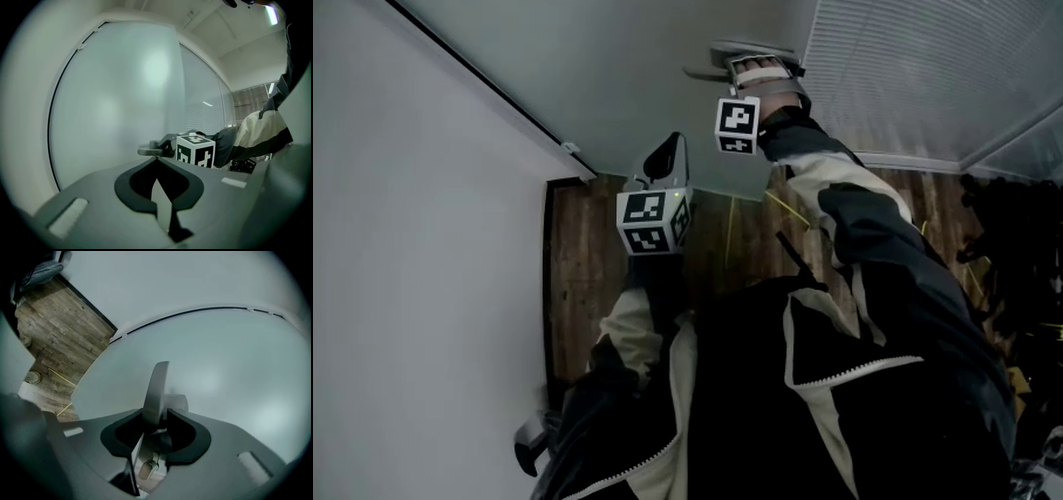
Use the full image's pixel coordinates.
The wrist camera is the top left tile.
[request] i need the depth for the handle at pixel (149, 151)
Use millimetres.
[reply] 251
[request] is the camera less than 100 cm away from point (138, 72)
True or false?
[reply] True
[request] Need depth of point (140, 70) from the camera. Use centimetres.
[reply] 47.8
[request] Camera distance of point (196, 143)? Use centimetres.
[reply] 11.3
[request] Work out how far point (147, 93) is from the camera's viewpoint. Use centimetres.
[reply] 49.3
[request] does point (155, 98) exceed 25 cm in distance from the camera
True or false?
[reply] True
